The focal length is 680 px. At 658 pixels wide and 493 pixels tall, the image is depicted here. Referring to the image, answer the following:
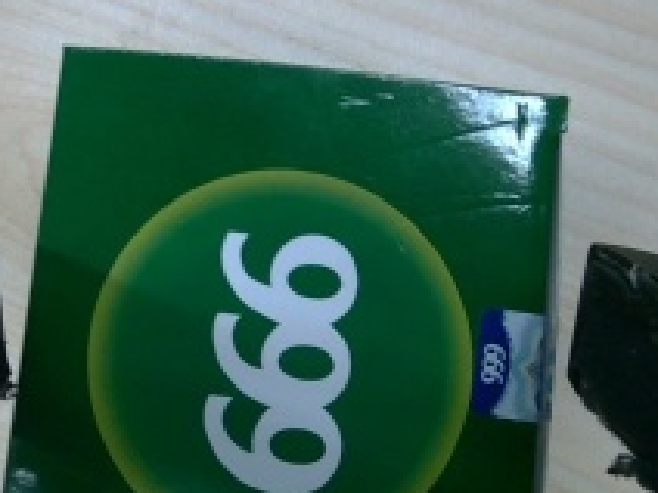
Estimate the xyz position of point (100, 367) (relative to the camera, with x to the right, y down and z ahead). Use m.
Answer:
(-0.033, 0.018, 0.095)

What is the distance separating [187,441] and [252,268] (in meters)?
0.027

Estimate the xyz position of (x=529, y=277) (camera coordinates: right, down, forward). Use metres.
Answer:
(0.028, 0.004, 0.101)

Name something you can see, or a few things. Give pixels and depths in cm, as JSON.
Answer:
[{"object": "green box", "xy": [274, 336], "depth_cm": 9.7}]

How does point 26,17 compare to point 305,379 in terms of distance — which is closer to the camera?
point 305,379

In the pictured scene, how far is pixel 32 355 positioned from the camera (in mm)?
82

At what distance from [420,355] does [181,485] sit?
0.039m

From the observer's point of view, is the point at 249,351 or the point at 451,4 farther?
the point at 451,4

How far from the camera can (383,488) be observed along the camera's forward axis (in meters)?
0.097

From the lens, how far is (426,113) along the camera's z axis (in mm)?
101

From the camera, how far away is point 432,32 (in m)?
0.184

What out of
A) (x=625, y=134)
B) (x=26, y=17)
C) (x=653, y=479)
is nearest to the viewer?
(x=653, y=479)

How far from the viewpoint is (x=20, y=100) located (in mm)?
166

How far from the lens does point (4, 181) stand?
0.164 m

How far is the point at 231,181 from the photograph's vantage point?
98 millimetres

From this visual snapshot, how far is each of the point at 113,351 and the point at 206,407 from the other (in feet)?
0.051

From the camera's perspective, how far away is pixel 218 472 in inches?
3.75
